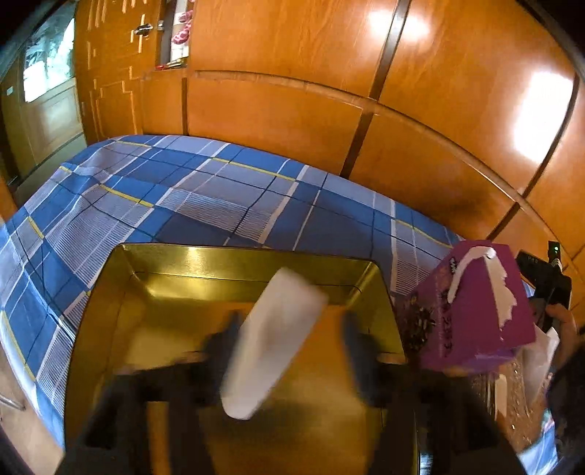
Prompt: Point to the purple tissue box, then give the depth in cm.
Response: <472, 311>, 11.6 cm

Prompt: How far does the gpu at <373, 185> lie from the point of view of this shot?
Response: Not found

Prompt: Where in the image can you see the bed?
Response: <205, 197>

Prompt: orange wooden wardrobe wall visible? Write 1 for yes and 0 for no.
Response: 1

